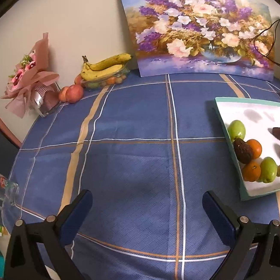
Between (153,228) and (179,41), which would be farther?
(179,41)

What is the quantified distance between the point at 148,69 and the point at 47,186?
0.490 m

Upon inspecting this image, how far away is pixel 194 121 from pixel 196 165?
0.107m

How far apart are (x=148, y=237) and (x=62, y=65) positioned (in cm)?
71.9

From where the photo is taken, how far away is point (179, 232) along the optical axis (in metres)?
0.162

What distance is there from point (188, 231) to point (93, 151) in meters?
0.260

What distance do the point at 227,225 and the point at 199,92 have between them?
35.4cm

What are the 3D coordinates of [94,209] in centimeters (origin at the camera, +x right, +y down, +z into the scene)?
(-8.9, 13.0, 21.6)

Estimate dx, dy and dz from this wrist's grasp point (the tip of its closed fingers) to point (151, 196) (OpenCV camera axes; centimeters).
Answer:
(1.3, 5.0, 8.4)

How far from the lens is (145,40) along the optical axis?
35.5 centimetres

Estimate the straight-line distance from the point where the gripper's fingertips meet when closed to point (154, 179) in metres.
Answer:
0.106

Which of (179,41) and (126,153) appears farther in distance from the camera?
(179,41)

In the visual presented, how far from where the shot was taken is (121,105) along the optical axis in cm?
37.3

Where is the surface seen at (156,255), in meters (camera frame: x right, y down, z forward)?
(0.023, 0.178, 0.146)

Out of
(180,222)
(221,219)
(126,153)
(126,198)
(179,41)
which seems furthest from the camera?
(179,41)

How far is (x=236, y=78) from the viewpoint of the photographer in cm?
35.3

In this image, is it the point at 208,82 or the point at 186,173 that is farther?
the point at 208,82

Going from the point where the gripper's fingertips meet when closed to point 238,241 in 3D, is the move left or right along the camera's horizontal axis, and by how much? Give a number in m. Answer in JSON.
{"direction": "right", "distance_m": 0.044}

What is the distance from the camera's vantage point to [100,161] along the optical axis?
277mm

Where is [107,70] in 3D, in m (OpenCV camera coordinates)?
(-0.121, -0.256, 0.427)

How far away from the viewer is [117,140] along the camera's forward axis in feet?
0.980

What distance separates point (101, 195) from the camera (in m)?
0.231

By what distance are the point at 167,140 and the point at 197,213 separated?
0.154 meters

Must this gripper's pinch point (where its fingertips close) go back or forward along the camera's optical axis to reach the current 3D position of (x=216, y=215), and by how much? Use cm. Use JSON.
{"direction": "back", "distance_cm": 5.7}

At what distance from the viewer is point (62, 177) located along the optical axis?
27.7 centimetres

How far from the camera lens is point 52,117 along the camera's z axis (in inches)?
18.46

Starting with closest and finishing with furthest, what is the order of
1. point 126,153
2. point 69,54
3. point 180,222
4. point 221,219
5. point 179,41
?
point 221,219 → point 180,222 → point 126,153 → point 179,41 → point 69,54
